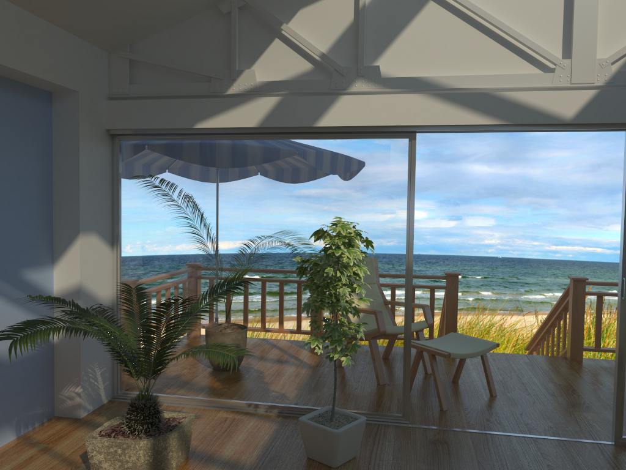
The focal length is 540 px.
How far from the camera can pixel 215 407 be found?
3941 mm

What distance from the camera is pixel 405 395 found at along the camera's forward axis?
12.1 feet

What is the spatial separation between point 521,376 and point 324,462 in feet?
8.14

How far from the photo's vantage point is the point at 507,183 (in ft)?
31.9

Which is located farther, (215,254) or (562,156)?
(562,156)

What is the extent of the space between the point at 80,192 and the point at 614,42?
3.55 meters

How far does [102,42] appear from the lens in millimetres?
3737

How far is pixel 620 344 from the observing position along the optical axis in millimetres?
3373

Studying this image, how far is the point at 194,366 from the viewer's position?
3.98m

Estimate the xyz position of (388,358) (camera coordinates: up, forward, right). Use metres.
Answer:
(-0.85, 3.72, 0.52)

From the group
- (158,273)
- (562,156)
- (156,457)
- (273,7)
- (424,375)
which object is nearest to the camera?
(156,457)

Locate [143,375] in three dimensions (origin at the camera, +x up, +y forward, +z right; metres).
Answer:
(-0.76, 2.94, -0.92)

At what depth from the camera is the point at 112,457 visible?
111 inches

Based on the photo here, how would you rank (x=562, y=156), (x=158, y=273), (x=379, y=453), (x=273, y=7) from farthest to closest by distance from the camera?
(x=562, y=156)
(x=158, y=273)
(x=273, y=7)
(x=379, y=453)

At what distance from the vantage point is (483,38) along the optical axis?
3.49m

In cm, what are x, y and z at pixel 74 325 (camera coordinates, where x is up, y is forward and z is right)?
(-45, 269, -118)

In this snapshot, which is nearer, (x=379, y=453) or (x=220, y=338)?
(x=379, y=453)

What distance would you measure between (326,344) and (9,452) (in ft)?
6.67

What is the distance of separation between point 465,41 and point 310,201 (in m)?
1.45

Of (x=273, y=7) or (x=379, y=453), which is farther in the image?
(x=273, y=7)

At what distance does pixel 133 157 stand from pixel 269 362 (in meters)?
1.80

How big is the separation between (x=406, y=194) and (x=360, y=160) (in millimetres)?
391

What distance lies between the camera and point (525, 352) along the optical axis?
9.78 metres
